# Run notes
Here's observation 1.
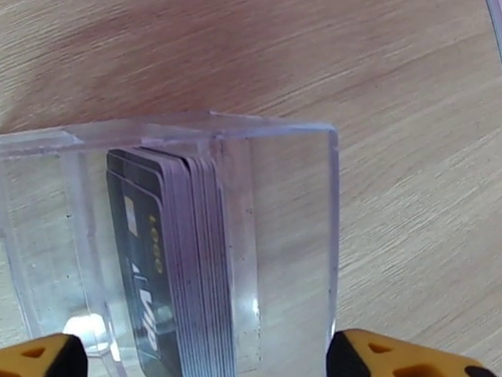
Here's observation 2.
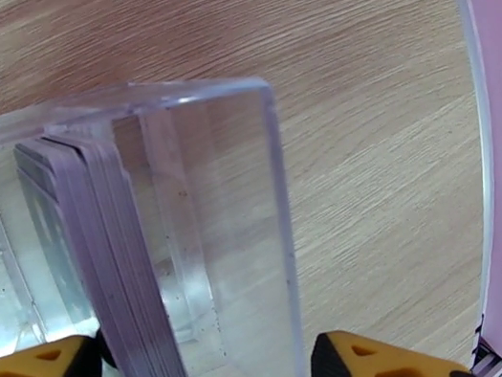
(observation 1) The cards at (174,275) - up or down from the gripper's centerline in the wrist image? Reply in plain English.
Move up in the image.
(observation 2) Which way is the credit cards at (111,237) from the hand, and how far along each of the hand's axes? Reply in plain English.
Travel 1.9 centimeters to the left, 3.9 centimeters up and 0.1 centimeters back.
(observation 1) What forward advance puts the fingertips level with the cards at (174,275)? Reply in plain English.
Estimated 1.5 centimeters.
